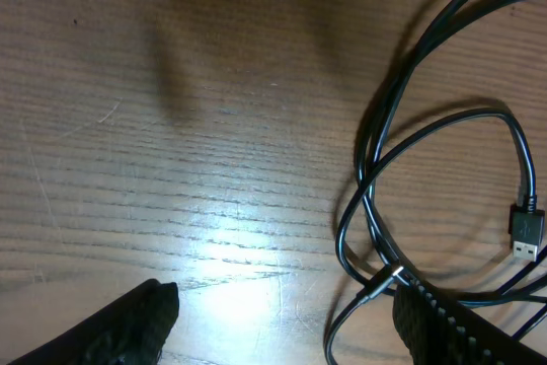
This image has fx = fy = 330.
Say how far the tool tip is from the plug located at (527, 221). Give it in cm. Answer in JSON.
Answer: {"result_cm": 17.1}
